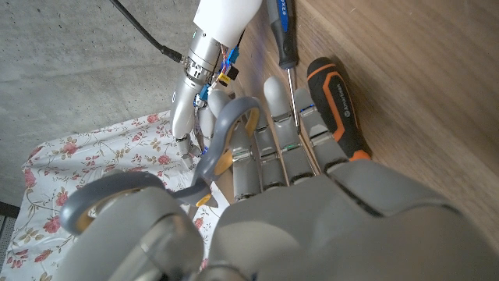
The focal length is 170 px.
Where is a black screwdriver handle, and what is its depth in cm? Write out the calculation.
Position in the image: (281, 16)
Opposite edges: (274, 35), (295, 32)
Apparent size = sqrt((295 - 274)^2 + (35 - 32)^2) = 21 px
True size ≈ 3.0 cm
Distance from the camera = focal length * true size / apparent size = 170 * 3.0 / 21 = 24.3 cm
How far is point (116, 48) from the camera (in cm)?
75.4
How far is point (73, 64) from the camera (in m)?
0.75
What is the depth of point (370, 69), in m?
0.17
